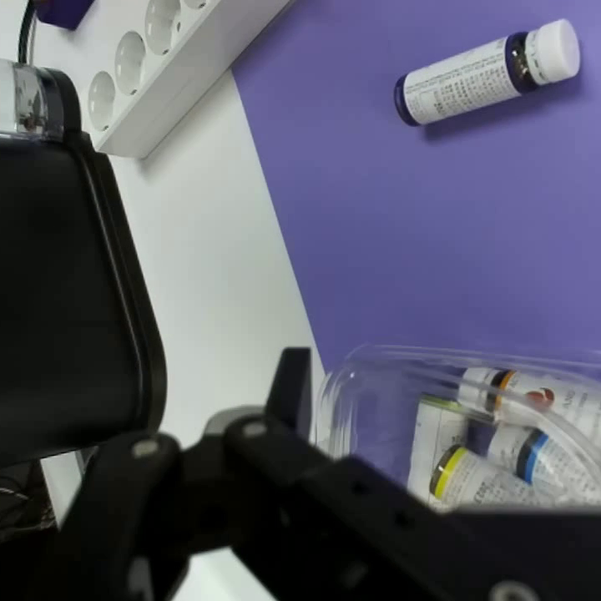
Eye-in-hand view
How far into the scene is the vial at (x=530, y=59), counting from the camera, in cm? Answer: 24.4
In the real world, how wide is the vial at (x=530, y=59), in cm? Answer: 2.4
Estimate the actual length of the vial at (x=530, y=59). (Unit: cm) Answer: 8.1
